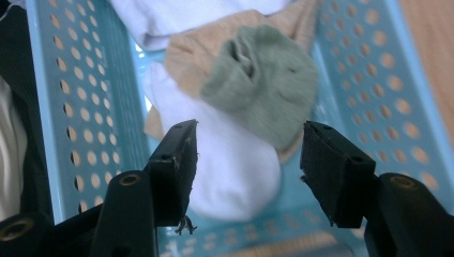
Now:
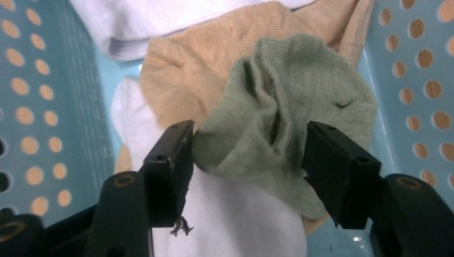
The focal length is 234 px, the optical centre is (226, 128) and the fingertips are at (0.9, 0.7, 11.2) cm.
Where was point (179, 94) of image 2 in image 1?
[191, 68]
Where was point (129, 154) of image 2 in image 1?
[156, 112]
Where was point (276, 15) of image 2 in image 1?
[254, 18]
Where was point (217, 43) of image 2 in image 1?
[216, 37]
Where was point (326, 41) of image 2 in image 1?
[288, 34]
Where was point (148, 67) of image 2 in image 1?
[170, 53]
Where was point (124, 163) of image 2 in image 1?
[152, 119]
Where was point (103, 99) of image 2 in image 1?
[136, 77]
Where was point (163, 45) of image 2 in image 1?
[180, 38]
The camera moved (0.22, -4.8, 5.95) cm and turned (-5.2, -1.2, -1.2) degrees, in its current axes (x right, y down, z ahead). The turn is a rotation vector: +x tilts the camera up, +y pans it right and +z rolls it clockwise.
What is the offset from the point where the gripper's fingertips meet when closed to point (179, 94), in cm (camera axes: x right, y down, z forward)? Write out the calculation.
Match in image 1: (191, 68)
Lens distortion: small
Corrected for the turn = (191, 68) rotated by (5.2, 1.2, 1.2) degrees = (197, 44)
Disparity in y = 44 - 94 = -50 px
Pixels from centre = 44 - 128 = -84 px
Depth = (focal length × move down - pixels from centre × move ahead) / disparity = (234 × (-4.8) - (-84) × 5.95) / (-50) = (-1123.2 - (-499.8)) / (-50) = -623.4 / (-50) = 12.5 cm
Right of the camera = (x - centre x) × depth / focal length = (179 - 226) × 12.5 / 234 = -2.5 cm
Down from the camera = (y - centre y) × depth / focal length = (94 - 128) × 12.5 / 234 = -1.8 cm
Offset = (right, down, depth) - fingertips = (-2.5, -1.8, 12.5) - (0.9, 0.7, 11.2) = (-3.4, -2.5, 1.3) cm
Would the fingertips close on that exact spot? no
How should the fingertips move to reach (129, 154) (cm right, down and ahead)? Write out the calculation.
Match in image 1: (156, 112)
Lens distortion: small
Corrected for the turn = (156, 112) rotated by (5.2, 1.2, 1.2) degrees = (161, 89)
Disparity in y = 89 - 154 = -65 px
Pixels from centre = 89 - 128 = -39 px
Depth = (focal length × move down - pixels from centre × move ahead) / disparity = (234 × (-4.8) - (-39) × 5.95) / (-65) = (-1123.2 - (-232.05)) / (-65) = -891.15 / (-65) = 13.7 cm
Right of the camera = (x - centre x) × depth / focal length = (129 - 226) × 13.7 / 234 = -5.7 cm
Down from the camera = (y - centre y) × depth / focal length = (154 - 128) × 13.7 / 234 = 1.5 cm
Offset = (right, down, depth) - fingertips = (-5.7, 1.5, 13.7) - (0.9, 0.7, 11.2) = (-6.6, 0.8, 2.5) cm
Would the fingertips close on that exact spot? no
